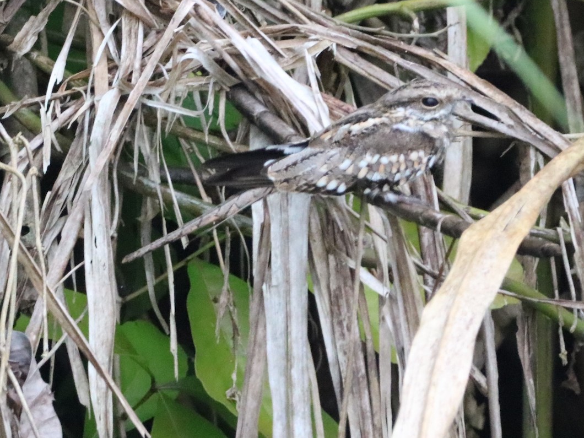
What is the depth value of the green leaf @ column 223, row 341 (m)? 0.889 m.
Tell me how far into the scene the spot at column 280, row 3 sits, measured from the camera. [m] 0.887 m.
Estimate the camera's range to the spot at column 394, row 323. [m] 0.768 m.
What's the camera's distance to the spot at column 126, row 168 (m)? 0.896 m.
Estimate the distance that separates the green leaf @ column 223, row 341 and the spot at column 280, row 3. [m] 0.278 m.
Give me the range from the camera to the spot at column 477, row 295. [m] 0.551 m.
